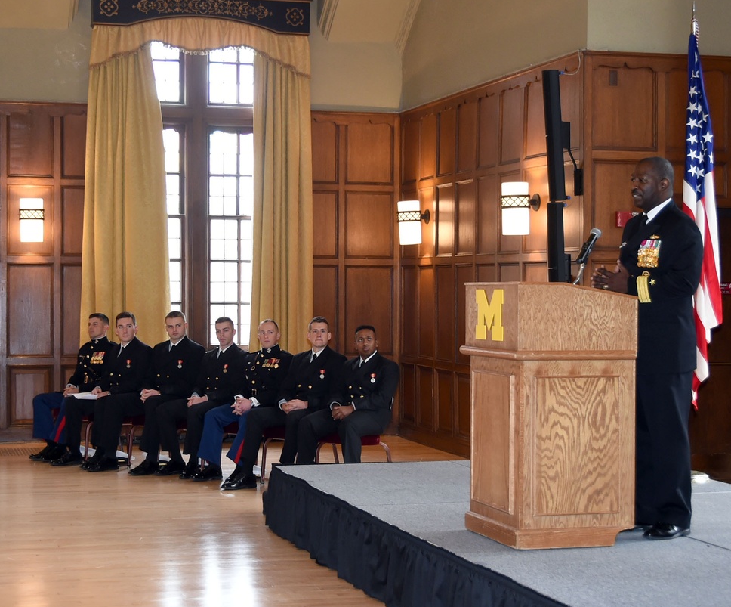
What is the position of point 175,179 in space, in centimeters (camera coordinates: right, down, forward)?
(-175, -114, 959)

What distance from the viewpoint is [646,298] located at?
388 cm

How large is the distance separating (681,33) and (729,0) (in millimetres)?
439

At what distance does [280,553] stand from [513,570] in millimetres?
1960

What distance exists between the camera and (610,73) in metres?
6.87

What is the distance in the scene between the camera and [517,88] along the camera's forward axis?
7.68 metres

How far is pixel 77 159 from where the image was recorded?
922cm

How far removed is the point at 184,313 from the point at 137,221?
103 cm

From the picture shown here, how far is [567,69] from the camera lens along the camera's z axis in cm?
701

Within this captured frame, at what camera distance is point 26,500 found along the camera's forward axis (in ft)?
21.2

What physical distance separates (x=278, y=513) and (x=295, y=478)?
0.26 m

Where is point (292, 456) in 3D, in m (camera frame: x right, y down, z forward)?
(-0.47, 0.99, 6.77)

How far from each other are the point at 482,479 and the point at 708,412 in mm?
3837

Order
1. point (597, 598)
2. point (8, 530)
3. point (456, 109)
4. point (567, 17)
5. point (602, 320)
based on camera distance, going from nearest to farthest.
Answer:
point (597, 598)
point (602, 320)
point (8, 530)
point (567, 17)
point (456, 109)

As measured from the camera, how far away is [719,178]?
23.1ft

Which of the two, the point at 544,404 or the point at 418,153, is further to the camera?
the point at 418,153

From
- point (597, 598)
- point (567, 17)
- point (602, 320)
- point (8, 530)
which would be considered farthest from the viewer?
point (567, 17)

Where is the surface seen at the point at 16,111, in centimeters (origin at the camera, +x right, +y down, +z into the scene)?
(-304, -167, 909)

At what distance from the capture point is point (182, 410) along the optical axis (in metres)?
7.50

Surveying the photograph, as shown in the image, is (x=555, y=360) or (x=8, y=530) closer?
(x=555, y=360)

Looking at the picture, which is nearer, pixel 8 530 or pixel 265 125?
pixel 8 530

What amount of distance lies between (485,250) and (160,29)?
11.6 ft

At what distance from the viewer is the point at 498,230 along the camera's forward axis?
7965 mm
